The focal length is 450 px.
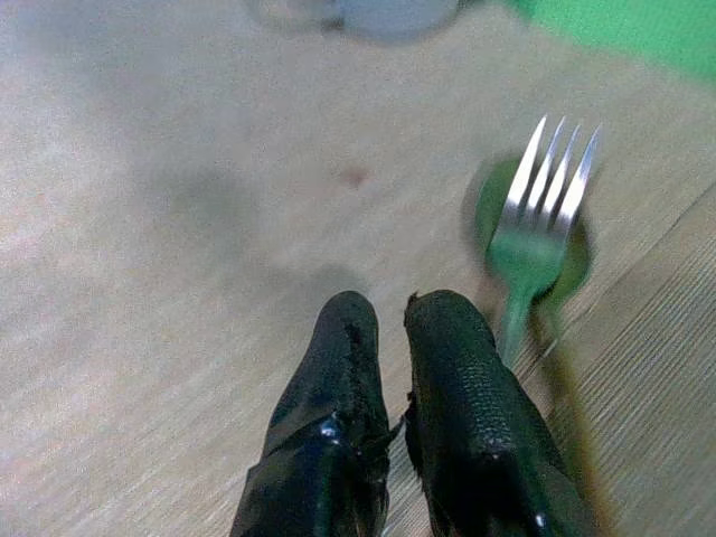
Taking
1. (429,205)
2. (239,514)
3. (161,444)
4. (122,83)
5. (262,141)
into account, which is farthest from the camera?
(122,83)

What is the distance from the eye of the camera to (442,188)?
0.616ft

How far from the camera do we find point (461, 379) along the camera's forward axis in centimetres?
6.8

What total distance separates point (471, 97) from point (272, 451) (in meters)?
0.202

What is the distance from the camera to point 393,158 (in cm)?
20.0

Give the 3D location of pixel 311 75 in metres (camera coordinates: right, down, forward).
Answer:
(-0.025, -0.100, 0.237)

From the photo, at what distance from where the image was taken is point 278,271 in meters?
0.168

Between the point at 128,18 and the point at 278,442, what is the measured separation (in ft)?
1.008

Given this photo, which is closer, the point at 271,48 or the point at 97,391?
the point at 97,391

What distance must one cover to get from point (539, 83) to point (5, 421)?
259 mm

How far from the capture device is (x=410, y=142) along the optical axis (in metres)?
0.205

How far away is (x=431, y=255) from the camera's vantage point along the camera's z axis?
0.169 metres

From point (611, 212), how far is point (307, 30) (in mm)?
192

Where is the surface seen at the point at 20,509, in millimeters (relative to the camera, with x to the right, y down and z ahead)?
(-94, 67, 126)

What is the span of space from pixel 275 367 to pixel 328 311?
0.203ft

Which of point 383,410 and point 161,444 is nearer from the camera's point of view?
point 383,410

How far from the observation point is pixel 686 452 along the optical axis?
0.128m

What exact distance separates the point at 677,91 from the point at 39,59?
1.107ft

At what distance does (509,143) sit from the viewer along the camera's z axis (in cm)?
20.1

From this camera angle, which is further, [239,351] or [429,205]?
[429,205]

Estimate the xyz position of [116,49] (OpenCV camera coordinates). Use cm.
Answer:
(-14.0, -12.4, 25.9)

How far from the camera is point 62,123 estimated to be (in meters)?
0.222

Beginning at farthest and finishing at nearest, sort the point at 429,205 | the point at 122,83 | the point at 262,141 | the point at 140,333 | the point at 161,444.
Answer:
the point at 122,83
the point at 262,141
the point at 429,205
the point at 140,333
the point at 161,444
